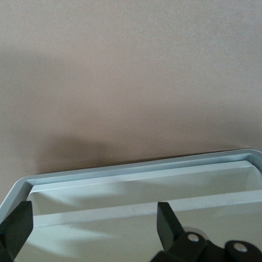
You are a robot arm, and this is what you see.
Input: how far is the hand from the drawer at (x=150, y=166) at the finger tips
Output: Approx. 0.099 metres
